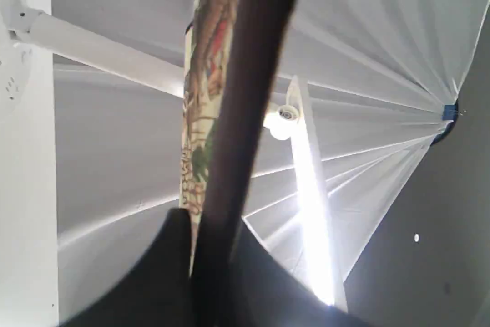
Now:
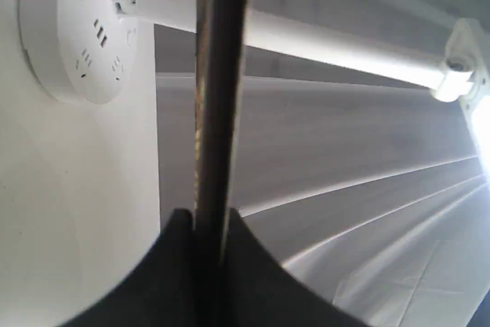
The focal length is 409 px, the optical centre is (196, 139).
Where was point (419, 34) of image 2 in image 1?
[302, 47]
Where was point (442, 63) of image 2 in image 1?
[277, 111]
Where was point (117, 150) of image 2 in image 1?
[10, 159]
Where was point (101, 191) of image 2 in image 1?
out of view
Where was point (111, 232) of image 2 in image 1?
[3, 236]
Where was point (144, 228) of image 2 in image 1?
[39, 229]
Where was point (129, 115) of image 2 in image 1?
[24, 125]
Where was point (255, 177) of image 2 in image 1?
[157, 170]
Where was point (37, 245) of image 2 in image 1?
out of view
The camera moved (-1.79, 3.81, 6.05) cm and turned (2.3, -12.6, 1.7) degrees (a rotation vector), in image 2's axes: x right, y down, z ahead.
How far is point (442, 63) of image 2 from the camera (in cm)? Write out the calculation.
In image 1: (277, 111)
Lens distortion: small
With the camera's turn undone = (277, 111) rotated by (-2.3, 12.6, -1.7) degrees = (375, 122)
Disparity in x = 375 − 442 = -67 px
Pixels from centre = 375 − 196 = 179 px
Depth = (focal length × move right − pixels from centre × move ahead) ÷ disparity = (409 × (-1.79) − 179 × 6.05) ÷ (-67) = (-732.11 − 1082.95) ÷ (-67) = -1815.06 ÷ (-67) = 27.1 cm
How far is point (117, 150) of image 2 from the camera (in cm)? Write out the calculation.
In image 1: (10, 159)
Lens distortion: small
With the camera's turn undone = (10, 159) rotated by (-2.3, 12.6, -1.7) degrees = (111, 177)
Disparity in y = 177 − 150 = 27 px
Pixels from centre = 177 − 139 = 38 px
Depth = (focal length × move down − pixels from centre × move ahead) ÷ disparity = (409 × 3.81 − 38 × 6.05) ÷ 27 = (1558.29 − 229.9) ÷ 27 = 1328.39 ÷ 27 = 49.2 cm
